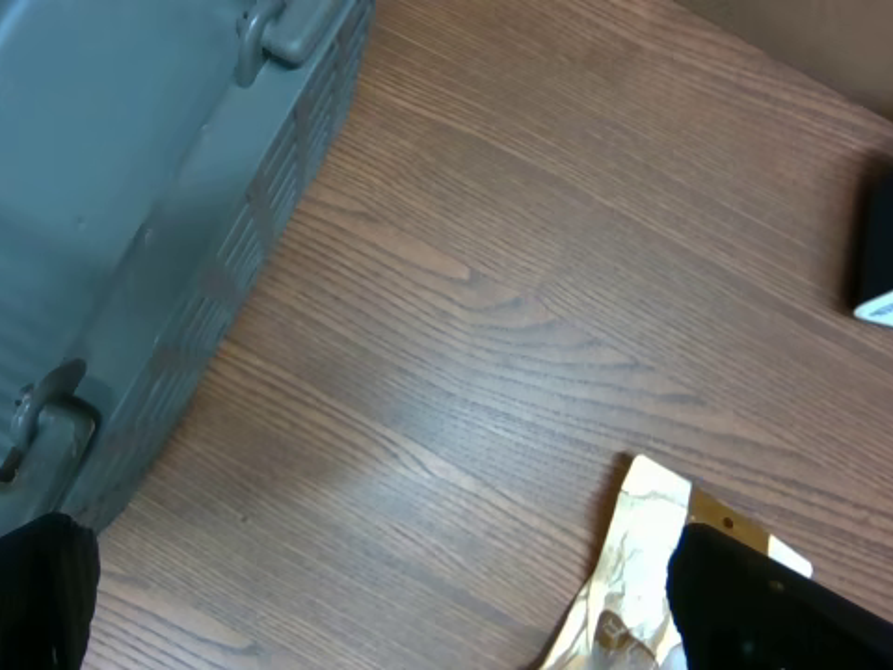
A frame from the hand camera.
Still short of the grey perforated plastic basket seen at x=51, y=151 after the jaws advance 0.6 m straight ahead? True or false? false
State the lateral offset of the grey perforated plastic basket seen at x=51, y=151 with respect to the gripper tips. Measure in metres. 0.21 m to the left
